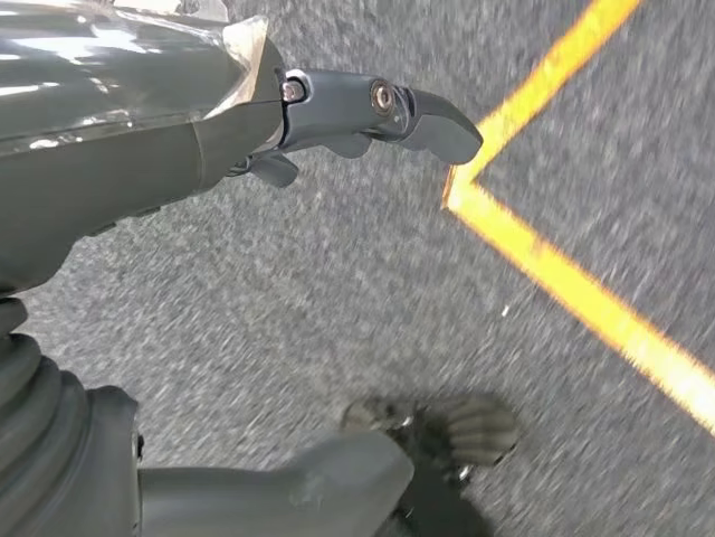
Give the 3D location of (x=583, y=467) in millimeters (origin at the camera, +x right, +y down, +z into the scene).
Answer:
(135, 119, 286)

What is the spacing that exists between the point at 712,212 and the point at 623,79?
0.293 feet

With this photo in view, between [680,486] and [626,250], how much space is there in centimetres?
13.9

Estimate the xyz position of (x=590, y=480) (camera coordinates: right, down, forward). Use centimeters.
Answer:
(13.9, 12.7, 28.5)

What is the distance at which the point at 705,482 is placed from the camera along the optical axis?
0.271 m

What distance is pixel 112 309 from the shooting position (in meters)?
0.362

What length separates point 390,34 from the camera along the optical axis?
30.8cm

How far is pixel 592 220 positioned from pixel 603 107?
6.6 centimetres

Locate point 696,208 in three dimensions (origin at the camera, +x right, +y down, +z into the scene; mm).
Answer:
(190, -34, 269)

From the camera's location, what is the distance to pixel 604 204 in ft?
0.919

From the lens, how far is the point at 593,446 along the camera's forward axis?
0.284 meters

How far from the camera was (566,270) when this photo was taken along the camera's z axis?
28.6 centimetres

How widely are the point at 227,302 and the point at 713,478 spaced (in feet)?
1.036

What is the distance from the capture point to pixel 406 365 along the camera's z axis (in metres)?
0.310

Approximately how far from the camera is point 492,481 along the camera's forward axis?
0.300 metres

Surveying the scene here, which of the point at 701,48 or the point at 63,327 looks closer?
the point at 701,48

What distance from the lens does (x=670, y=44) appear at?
0.270 metres

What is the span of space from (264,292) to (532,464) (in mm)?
204

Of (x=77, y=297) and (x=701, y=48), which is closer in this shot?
(x=701, y=48)

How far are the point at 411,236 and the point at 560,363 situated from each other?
118 millimetres
